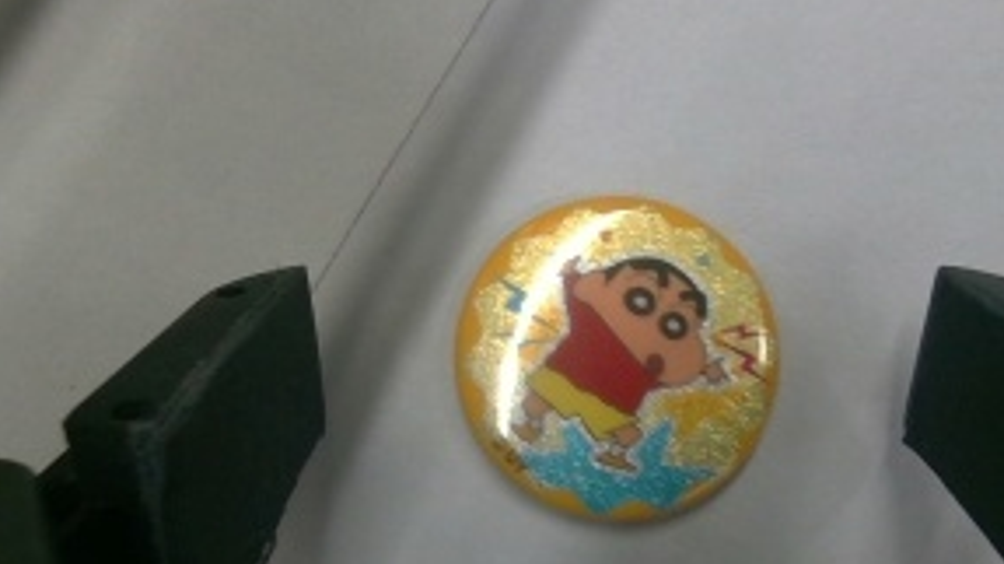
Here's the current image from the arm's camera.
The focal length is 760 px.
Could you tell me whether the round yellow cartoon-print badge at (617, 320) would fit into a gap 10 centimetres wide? Yes.
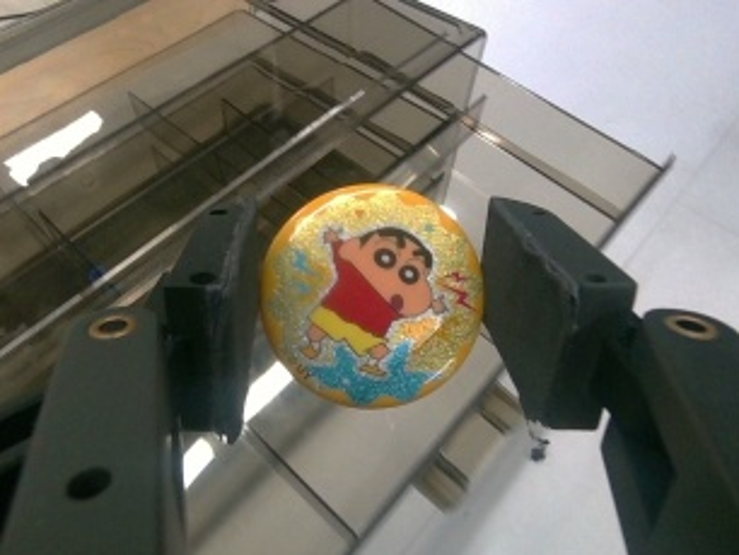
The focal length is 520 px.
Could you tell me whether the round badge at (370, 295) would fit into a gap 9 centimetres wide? Yes.
